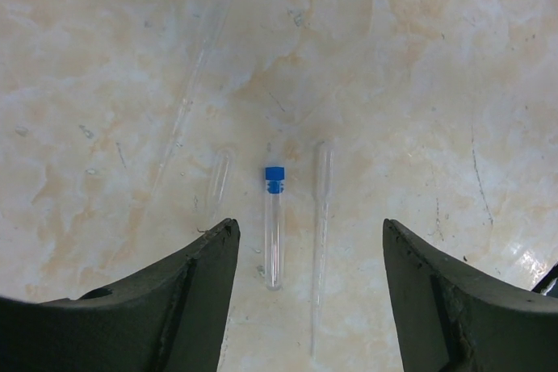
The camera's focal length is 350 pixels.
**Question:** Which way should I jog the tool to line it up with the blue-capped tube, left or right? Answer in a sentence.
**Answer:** Pretty sure it's left.

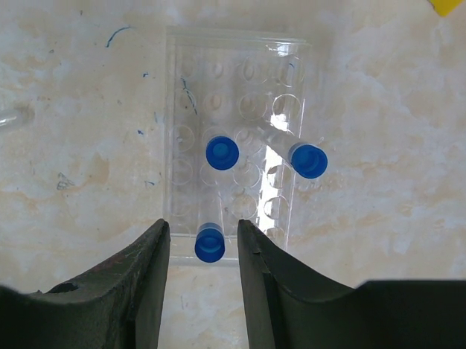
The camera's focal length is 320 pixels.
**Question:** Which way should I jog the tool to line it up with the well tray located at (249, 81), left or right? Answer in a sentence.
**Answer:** Pretty sure it's right.

